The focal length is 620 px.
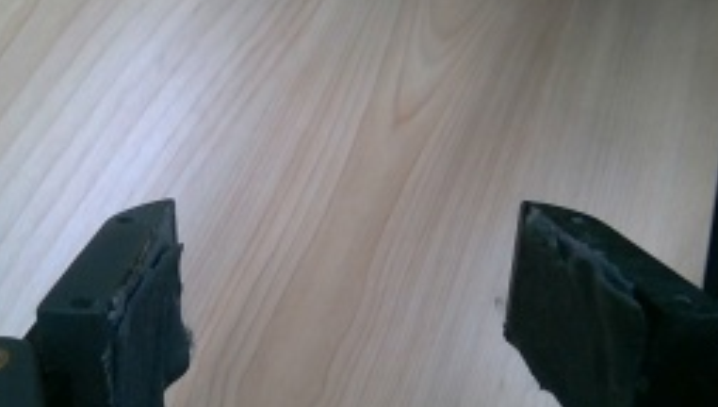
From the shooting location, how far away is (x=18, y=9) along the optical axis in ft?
0.618

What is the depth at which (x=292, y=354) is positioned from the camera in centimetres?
17.4

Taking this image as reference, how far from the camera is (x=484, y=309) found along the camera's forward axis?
20.2cm

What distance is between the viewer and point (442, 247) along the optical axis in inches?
8.13

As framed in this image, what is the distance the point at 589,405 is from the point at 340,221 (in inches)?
4.73

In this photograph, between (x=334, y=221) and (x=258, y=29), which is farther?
(x=258, y=29)

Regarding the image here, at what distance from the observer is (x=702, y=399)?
7.5 centimetres

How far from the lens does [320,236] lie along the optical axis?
0.193 m

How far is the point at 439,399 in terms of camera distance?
18.4 centimetres

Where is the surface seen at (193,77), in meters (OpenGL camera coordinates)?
(-0.055, 0.042, -0.200)

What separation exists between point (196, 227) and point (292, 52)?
0.076m

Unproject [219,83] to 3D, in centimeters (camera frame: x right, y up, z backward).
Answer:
(-4.7, 4.0, -20.3)

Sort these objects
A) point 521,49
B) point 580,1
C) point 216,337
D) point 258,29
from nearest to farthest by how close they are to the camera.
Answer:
point 216,337 → point 258,29 → point 521,49 → point 580,1

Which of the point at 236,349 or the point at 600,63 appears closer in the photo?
the point at 236,349

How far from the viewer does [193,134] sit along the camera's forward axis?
19.2cm

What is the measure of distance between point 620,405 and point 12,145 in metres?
0.167

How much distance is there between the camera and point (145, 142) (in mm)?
185

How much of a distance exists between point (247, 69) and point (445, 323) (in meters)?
0.107

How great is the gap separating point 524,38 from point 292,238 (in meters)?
0.137

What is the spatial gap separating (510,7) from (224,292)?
0.173 meters

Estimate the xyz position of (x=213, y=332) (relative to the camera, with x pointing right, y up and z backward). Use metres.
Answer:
(-0.041, -0.036, -0.169)

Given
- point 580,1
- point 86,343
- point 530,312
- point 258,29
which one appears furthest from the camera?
point 580,1

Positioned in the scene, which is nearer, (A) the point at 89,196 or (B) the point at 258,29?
(A) the point at 89,196
